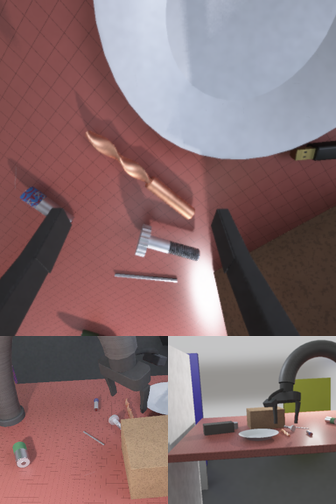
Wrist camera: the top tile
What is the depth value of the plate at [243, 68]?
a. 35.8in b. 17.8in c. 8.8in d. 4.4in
d
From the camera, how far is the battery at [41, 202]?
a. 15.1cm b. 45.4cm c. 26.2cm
a
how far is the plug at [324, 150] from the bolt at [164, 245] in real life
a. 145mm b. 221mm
a
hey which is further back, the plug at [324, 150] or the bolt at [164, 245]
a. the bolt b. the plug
a
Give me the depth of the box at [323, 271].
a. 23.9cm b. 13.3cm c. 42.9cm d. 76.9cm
b
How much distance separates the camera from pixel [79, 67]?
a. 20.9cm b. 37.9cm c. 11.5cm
c
